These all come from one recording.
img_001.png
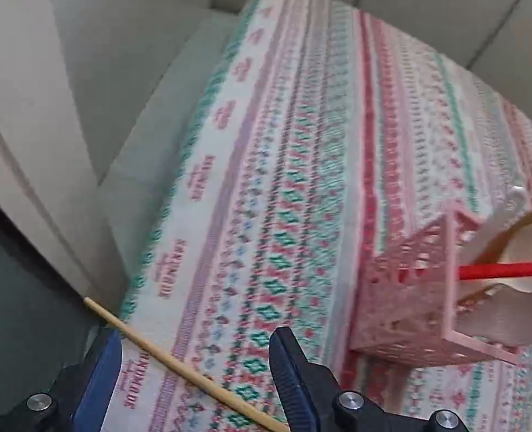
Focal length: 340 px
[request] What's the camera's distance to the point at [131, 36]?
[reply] Roughly 18.4 inches.
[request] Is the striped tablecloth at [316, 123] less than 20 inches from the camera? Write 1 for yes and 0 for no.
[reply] 1
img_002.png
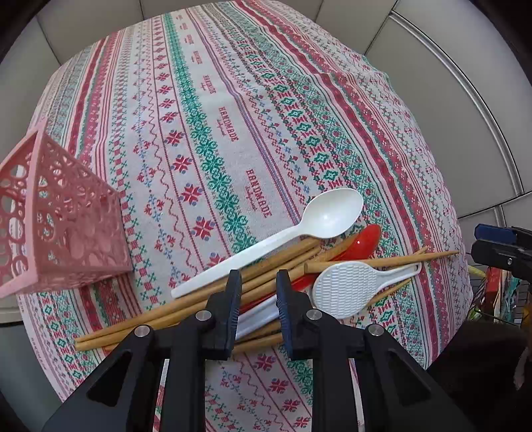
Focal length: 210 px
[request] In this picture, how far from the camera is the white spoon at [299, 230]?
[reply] Roughly 5.8 inches.
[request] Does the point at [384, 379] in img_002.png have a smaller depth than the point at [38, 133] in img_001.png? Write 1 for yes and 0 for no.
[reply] 1
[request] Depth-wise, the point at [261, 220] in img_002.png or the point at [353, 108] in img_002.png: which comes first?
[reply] The point at [261, 220] in img_002.png.
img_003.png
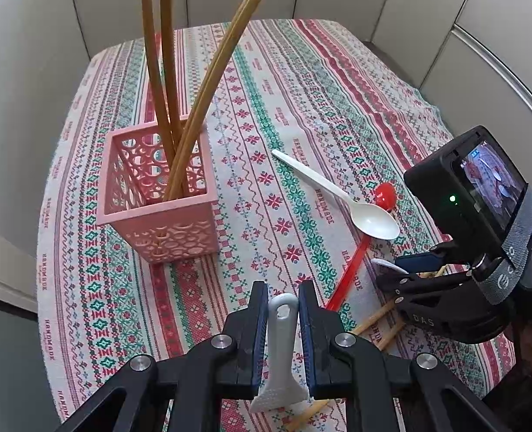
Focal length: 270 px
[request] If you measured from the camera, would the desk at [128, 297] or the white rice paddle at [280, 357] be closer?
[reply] The white rice paddle.
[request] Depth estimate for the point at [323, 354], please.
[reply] Roughly 2.9 inches.
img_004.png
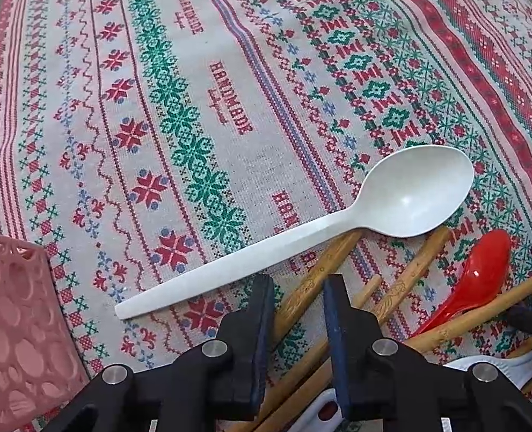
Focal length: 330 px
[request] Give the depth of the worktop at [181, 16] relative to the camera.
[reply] Roughly 6.4 inches.
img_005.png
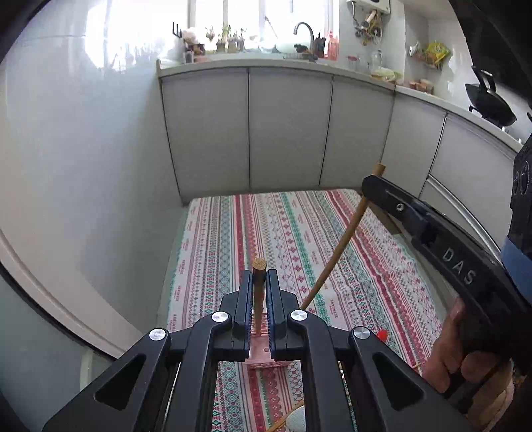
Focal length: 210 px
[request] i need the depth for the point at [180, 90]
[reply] Roughly 28.6 inches.
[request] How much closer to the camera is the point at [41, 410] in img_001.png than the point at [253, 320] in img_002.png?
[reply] 3.1 inches.
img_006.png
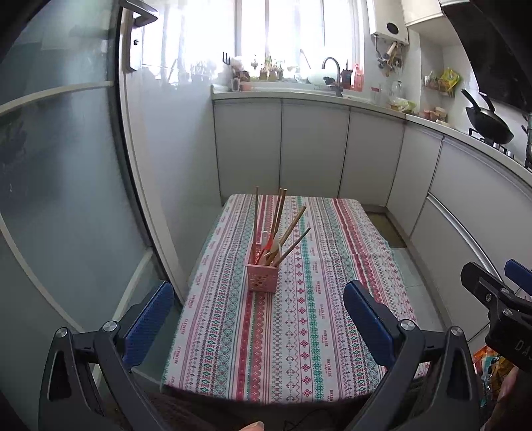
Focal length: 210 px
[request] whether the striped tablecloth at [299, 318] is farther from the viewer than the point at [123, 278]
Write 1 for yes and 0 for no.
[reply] 1
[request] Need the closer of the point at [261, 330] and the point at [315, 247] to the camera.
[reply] The point at [261, 330].
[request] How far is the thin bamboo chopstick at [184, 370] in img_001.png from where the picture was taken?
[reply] Roughly 7.6 inches.
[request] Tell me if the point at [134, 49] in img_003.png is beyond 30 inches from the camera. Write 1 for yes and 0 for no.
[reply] 0
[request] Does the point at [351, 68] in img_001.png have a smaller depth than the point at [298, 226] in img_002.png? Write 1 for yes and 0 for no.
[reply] 0
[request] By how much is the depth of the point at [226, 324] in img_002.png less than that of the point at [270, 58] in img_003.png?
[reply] 13.1 inches.
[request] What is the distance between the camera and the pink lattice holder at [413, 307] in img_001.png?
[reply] Roughly 7.0 inches.
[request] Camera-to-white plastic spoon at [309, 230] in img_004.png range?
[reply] Roughly 5.2 inches.
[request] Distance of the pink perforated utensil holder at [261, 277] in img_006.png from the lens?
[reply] Roughly 17.9 inches.
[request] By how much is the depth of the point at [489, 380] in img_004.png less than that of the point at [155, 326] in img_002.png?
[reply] 2.5 inches.
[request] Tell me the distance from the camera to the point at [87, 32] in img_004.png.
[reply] Roughly 6.4 inches.
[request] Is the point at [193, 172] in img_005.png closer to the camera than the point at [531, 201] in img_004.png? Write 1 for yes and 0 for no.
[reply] 0
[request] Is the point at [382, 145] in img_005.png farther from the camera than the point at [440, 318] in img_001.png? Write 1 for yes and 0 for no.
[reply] 1
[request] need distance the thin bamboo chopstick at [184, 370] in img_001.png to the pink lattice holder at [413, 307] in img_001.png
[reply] Roughly 5.7 inches.
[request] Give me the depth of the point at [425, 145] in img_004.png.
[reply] Roughly 5.2 inches.
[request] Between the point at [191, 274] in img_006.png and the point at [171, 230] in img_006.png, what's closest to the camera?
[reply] The point at [171, 230] in img_006.png.
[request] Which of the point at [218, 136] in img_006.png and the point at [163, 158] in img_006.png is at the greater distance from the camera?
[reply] The point at [218, 136] in img_006.png.
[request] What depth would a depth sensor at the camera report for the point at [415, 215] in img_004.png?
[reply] Roughly 5.1 inches.
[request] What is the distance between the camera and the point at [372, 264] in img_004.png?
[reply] Roughly 5.2 inches.
